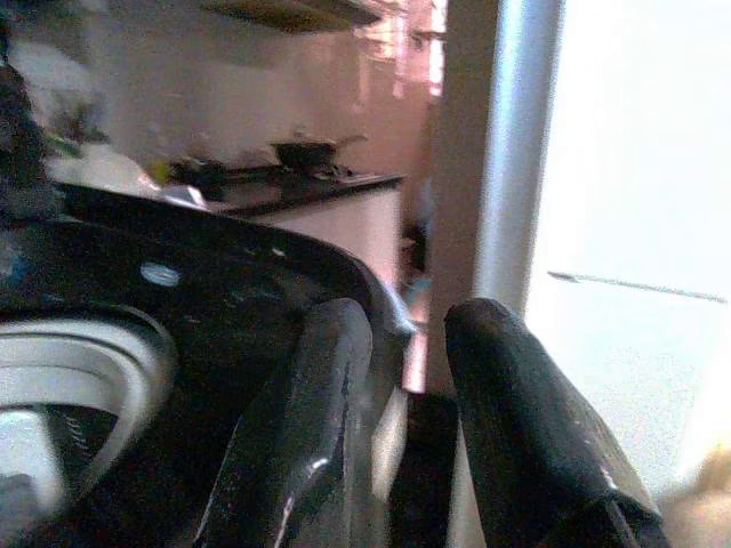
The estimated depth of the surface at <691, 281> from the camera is 32 cm.
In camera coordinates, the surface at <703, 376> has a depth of 33 cm.
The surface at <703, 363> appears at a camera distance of 33 cm.
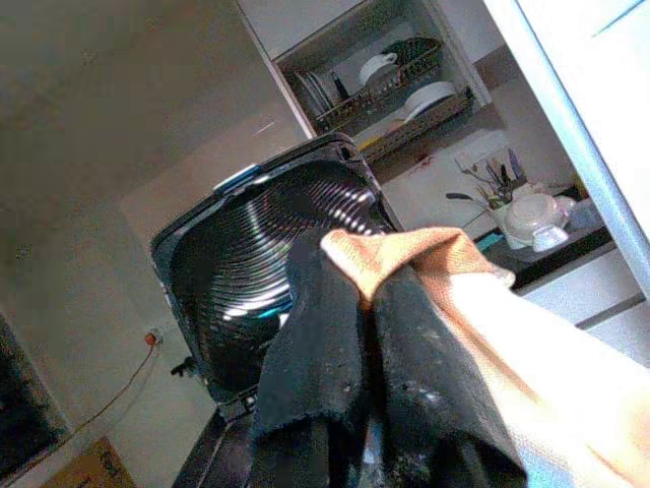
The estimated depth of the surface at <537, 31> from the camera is 29 cm.
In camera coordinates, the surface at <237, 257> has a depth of 86 cm.
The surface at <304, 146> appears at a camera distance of 83 cm.
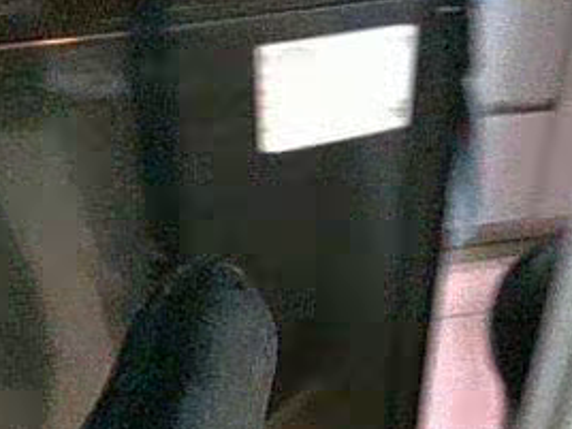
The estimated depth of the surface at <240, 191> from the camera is 37 cm.
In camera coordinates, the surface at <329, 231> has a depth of 40 cm.
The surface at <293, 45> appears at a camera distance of 34 cm.
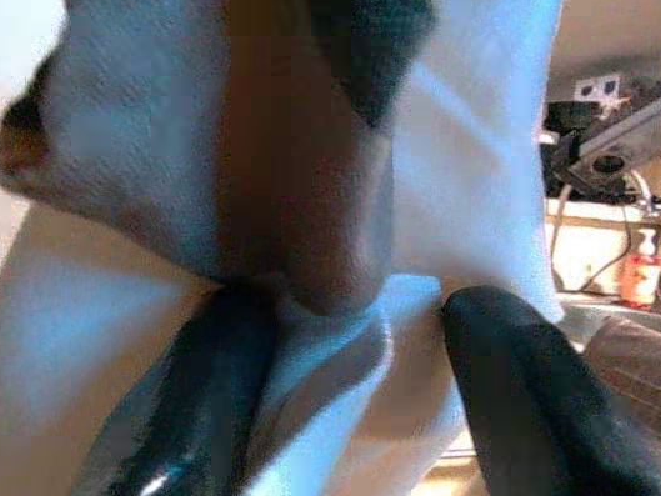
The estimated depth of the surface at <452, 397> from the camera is 11 cm.
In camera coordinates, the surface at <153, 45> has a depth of 6 cm.
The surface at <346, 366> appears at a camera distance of 8 cm.
